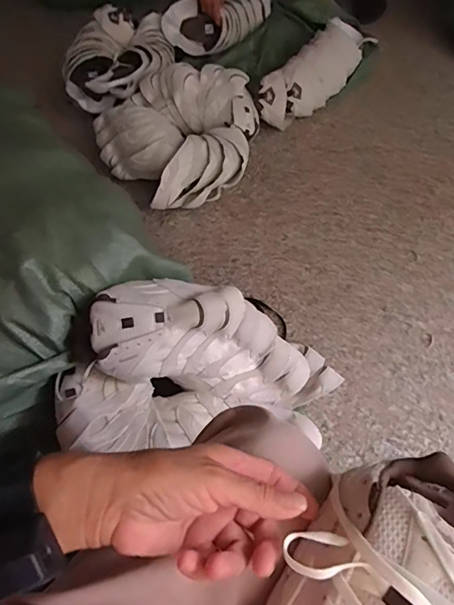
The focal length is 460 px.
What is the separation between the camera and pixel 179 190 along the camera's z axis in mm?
1058

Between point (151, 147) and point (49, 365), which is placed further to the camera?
point (151, 147)

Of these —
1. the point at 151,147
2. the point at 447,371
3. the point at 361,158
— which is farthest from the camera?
the point at 361,158

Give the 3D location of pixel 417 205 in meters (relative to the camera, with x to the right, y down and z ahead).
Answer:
(0.441, -0.224, 1.074)

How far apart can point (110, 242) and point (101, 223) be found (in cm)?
5.2

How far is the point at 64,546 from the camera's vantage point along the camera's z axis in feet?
0.92

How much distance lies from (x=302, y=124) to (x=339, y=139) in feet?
0.37

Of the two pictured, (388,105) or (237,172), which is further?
(388,105)

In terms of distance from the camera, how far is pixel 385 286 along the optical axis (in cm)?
95.1

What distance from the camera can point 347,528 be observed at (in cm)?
29.8

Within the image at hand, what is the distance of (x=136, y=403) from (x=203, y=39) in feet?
3.98

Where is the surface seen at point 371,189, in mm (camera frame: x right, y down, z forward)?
(346, -271, 1112)

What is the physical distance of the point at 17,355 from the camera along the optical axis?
0.67 m

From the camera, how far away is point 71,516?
27.4cm

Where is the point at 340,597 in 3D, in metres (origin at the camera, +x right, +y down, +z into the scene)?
(0.069, 0.179, 0.282)

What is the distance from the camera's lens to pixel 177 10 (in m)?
1.37

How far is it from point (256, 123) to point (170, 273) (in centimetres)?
57.4

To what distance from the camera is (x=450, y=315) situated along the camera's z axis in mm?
901

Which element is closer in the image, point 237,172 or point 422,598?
point 422,598

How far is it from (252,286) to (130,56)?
0.77 metres

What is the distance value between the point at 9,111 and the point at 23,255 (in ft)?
1.47

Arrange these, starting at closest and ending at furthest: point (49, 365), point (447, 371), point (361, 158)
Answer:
1. point (49, 365)
2. point (447, 371)
3. point (361, 158)

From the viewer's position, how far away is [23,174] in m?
0.75
